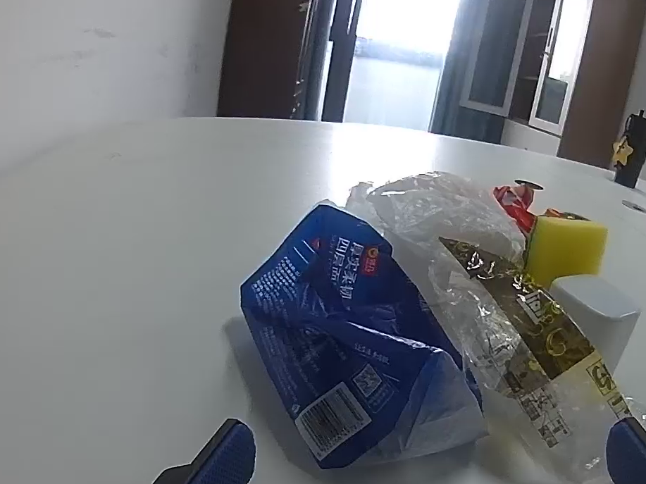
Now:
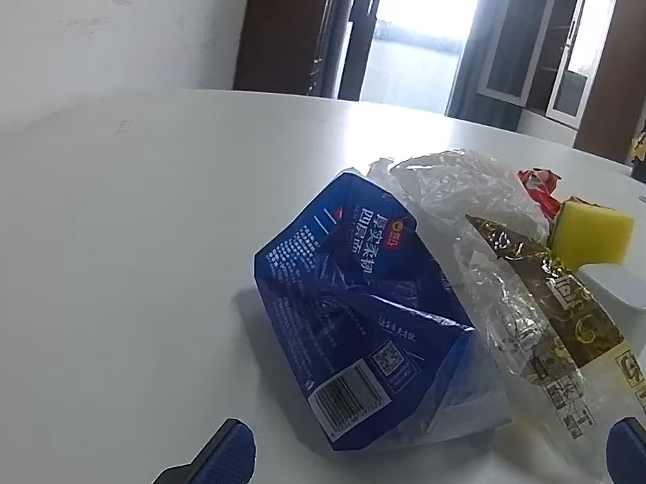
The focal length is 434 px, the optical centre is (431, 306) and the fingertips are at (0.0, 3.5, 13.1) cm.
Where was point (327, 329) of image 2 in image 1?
[310, 356]
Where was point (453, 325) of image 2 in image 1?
[423, 347]
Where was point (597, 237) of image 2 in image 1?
[571, 249]
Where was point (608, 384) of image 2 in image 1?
[581, 393]
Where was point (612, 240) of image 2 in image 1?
[586, 251]
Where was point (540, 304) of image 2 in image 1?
[513, 320]
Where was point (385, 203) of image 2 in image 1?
[361, 231]
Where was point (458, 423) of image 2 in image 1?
[435, 438]
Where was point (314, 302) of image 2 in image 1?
[298, 330]
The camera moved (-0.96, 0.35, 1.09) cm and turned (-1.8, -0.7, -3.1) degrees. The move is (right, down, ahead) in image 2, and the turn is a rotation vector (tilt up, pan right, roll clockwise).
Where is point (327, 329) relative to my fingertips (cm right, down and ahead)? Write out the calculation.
Same point in image 1: (310, 356)
Lens distortion: too large to triangulate
Estimated depth ~ 18.9 cm
Right of the camera = (x - centre x) * depth / focal length = (327 - 431) * 18.9 / 434 = -4.5 cm
Down from the camera = (y - centre y) * depth / focal length = (329 - 306) * 18.9 / 434 = 1.0 cm
Offset = (right, down, depth) - fingertips = (-4.5, 1.0, 18.9) - (0.0, 3.5, 13.1) = (-4.5, -2.5, 5.8) cm
Between the fingers? no
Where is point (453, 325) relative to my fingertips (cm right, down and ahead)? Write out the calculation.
Same point in image 1: (423, 347)
Lens distortion: small
Without the rotation = (423, 347) rotated by (1.8, 0.7, 3.1) degrees = (426, 333)
Shift in x = 426 - 453 = -27 px
Pixels from centre = 426 - 431 = -5 px
Depth = (focal length * move right - pixels from centre * move ahead) / shift = (434 * (-0.96) - (-5) * 1.09) / (-27) = (-416.64 - (-5.45)) / (-27) = -411.19 / (-27) = 15.2 cm
Right of the camera = (x - centre x) * depth / focal length = (453 - 431) * 15.2 / 434 = 0.8 cm
Down from the camera = (y - centre y) * depth / focal length = (325 - 306) * 15.2 / 434 = 0.7 cm
Offset = (right, down, depth) - fingertips = (0.8, 0.7, 15.2) - (0.0, 3.5, 13.1) = (0.8, -2.8, 2.1) cm
Between the fingers? no
